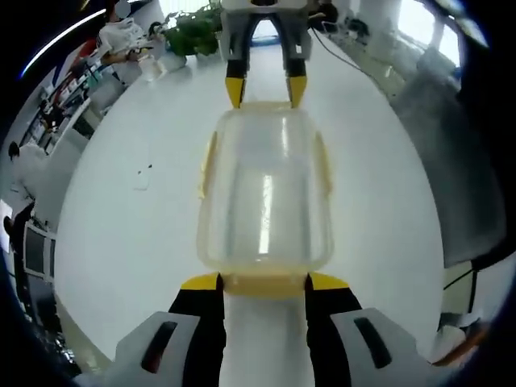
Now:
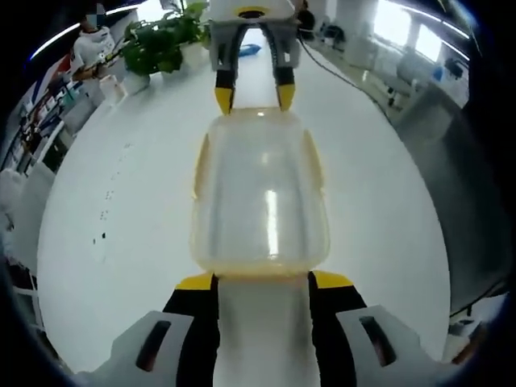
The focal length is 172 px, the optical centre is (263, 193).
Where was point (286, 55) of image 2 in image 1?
[298, 47]
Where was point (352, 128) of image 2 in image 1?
[352, 102]
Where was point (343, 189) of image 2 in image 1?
[338, 137]
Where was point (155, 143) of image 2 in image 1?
[199, 105]
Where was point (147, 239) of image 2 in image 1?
[192, 163]
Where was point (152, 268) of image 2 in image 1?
[194, 181]
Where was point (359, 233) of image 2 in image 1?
[350, 166]
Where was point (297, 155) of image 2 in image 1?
[307, 115]
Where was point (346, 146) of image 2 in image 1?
[345, 113]
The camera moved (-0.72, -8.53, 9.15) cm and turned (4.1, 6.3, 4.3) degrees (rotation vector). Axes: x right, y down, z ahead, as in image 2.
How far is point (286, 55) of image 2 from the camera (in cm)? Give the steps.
In image 1: (298, 47)
Lens distortion: too large to triangulate
Depth by eye ≈ 14.3 cm
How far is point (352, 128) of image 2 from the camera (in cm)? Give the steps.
In image 1: (352, 102)
Lens distortion: too large to triangulate
Depth by eye ≈ 27.6 cm
